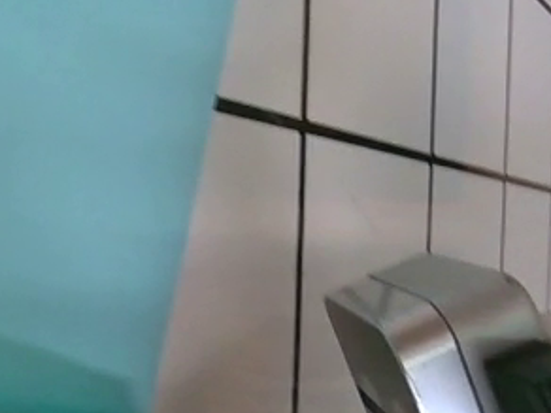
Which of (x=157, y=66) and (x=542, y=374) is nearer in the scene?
(x=542, y=374)

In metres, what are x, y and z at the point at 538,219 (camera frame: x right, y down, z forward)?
(0.146, 0.008, 0.448)

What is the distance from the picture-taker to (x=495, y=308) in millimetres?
117

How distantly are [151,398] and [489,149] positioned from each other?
250 mm

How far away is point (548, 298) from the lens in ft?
1.547

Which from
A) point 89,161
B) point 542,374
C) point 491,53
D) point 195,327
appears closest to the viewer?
point 542,374

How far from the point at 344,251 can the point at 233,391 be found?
0.069m

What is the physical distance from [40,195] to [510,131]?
1.011 feet

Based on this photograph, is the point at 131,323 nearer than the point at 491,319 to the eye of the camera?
No

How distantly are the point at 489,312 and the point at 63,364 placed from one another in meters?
0.075

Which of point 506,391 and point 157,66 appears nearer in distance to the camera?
point 506,391

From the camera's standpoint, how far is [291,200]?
0.210m

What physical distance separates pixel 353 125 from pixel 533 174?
22.3cm

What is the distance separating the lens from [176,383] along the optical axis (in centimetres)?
16.5

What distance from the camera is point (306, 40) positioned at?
216mm

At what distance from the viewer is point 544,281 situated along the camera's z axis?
1.511ft

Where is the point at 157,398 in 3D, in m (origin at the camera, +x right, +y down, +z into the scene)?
(-0.026, 0.042, 0.160)

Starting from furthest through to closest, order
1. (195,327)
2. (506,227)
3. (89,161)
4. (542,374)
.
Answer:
(506,227) > (195,327) > (89,161) > (542,374)

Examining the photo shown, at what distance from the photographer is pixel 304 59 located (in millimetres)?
215

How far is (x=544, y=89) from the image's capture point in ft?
1.485

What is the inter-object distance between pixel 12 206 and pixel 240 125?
7.5cm

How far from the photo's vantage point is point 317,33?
0.222 meters

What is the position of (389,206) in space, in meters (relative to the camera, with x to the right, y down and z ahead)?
(0.038, 0.000, 0.267)
